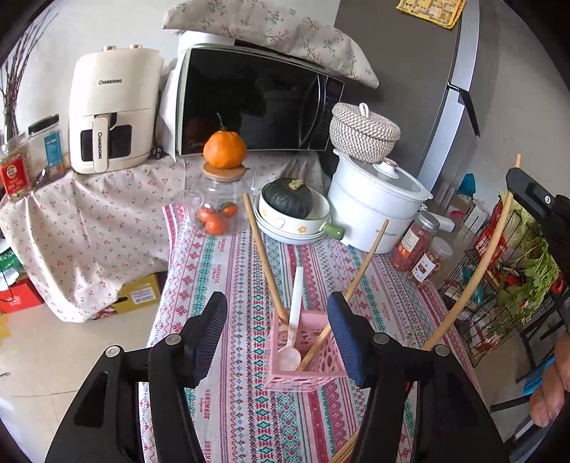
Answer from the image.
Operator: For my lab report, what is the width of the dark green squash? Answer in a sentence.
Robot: My estimate is 0.107 m.
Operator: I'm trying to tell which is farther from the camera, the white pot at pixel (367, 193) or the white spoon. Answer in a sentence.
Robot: The white pot sits farther back.
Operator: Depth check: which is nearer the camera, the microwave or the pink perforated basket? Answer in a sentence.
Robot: The pink perforated basket is nearer.
